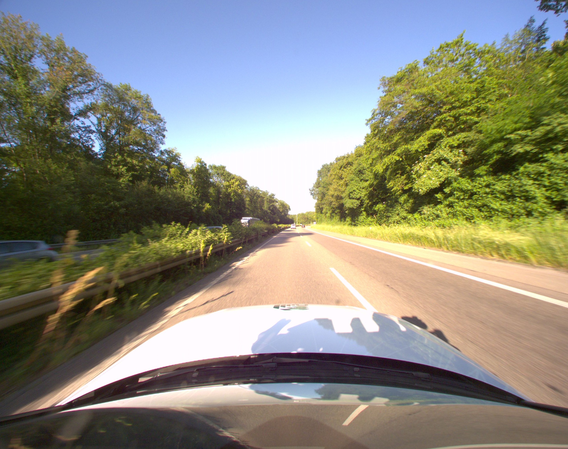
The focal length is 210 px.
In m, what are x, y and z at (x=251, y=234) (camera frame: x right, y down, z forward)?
(-2.72, 0.84, 15.68)

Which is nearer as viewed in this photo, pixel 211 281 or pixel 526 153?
pixel 211 281

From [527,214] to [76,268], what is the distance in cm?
1757

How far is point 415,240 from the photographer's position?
14.1m

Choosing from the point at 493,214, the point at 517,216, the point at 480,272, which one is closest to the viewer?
the point at 480,272

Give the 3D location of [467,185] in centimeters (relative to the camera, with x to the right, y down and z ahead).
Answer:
(1214, -250, 1434)

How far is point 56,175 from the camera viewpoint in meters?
23.7

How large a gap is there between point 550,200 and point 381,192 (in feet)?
54.5

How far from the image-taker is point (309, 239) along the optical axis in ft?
72.5

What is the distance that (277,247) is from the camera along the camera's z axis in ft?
47.5

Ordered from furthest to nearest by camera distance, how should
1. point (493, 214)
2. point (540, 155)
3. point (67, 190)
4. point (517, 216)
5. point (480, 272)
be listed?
point (67, 190), point (493, 214), point (517, 216), point (540, 155), point (480, 272)

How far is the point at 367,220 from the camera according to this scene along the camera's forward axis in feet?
106

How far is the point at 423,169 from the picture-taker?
16581 mm

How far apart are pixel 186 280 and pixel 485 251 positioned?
1151cm

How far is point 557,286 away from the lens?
4.92 m

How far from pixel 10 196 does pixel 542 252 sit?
3105 centimetres

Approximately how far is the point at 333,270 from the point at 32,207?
80.1ft

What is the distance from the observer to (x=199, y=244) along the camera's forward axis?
7325 millimetres

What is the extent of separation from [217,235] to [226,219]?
66.0 meters

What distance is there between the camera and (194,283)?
580 cm

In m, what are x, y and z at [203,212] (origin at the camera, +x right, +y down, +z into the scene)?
(-19.79, -2.48, 49.84)

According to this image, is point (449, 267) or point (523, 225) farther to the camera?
point (523, 225)

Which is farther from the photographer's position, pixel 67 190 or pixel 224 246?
pixel 67 190
